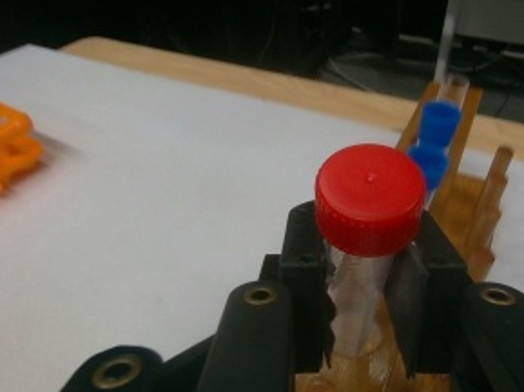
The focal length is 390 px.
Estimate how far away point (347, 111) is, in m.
0.444
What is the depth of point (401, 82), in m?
1.749
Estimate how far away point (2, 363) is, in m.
0.222
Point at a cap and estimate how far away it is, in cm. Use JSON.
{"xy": [368, 182], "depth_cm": 7.9}
